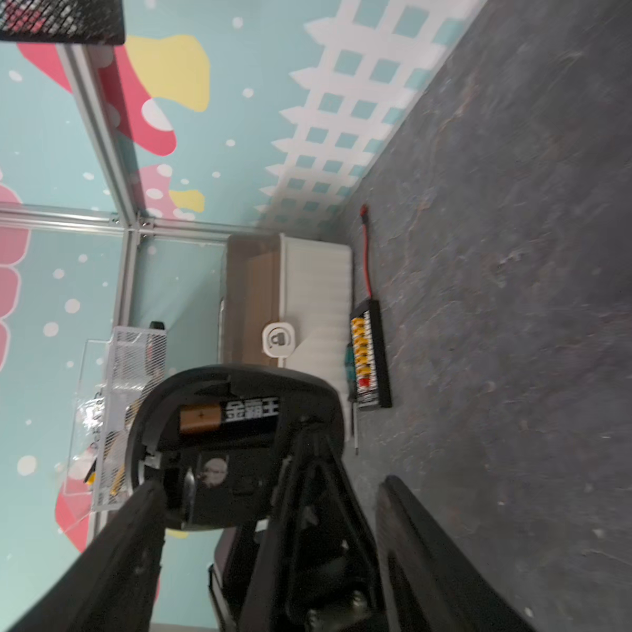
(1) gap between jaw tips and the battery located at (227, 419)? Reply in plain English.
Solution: Right now, the battery located at (227, 419) is 0.048 meters from the gripper tips.
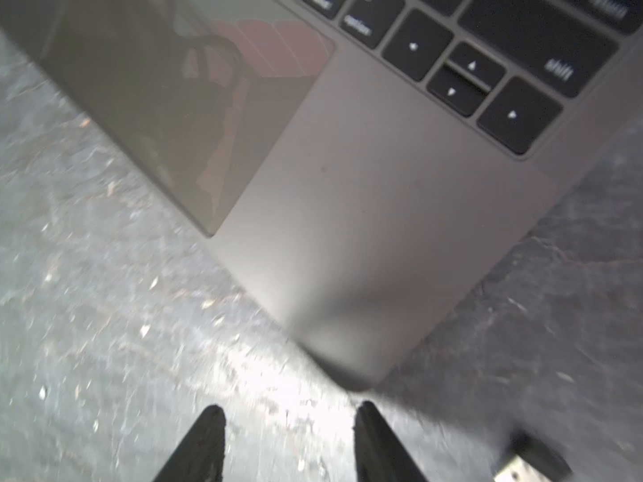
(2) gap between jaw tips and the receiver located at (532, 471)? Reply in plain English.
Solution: Right now, the receiver located at (532, 471) is 0.085 meters from the gripper tips.
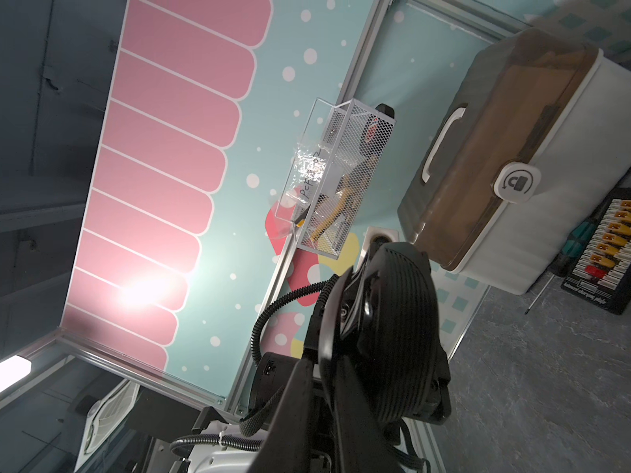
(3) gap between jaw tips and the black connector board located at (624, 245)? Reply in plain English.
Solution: Right now, the black connector board located at (624, 245) is 0.429 meters from the gripper tips.
